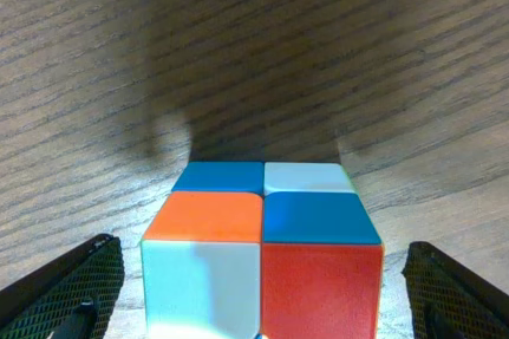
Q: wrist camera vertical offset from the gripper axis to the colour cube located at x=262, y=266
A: Nudge it 0.016m up.
